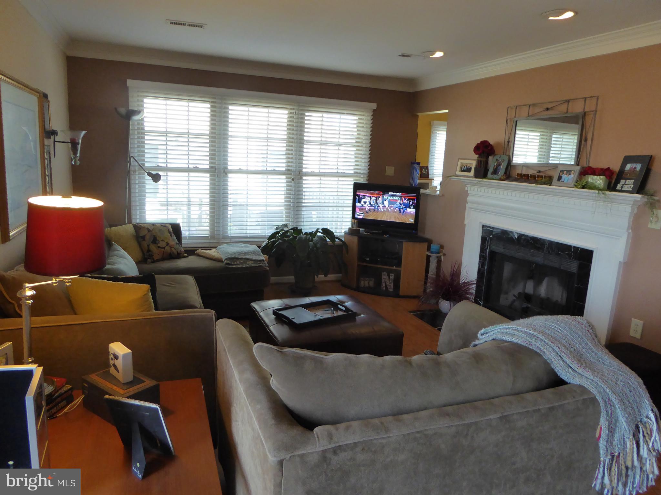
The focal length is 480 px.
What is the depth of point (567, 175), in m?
3.521
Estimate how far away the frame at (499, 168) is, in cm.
424.0
